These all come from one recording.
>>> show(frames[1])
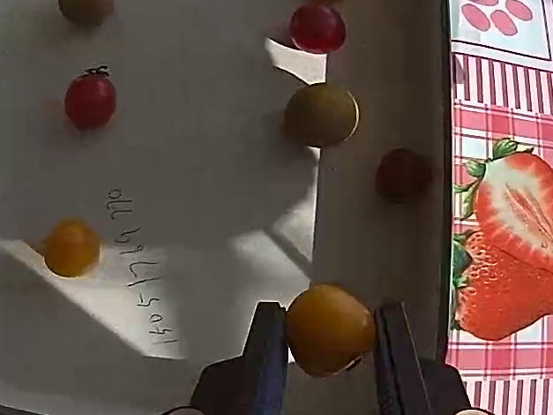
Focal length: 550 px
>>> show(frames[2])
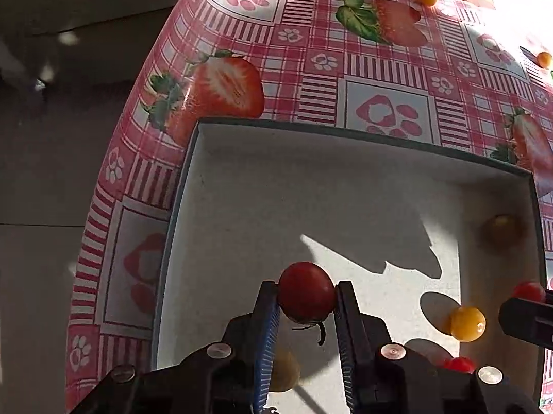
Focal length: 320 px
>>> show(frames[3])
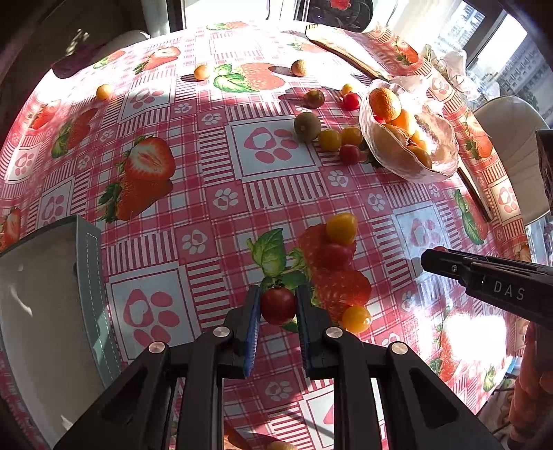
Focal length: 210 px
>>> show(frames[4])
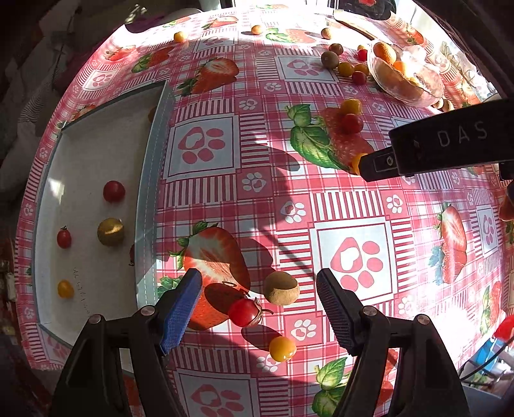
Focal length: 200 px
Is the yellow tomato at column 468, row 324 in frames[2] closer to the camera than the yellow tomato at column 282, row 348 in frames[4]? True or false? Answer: False
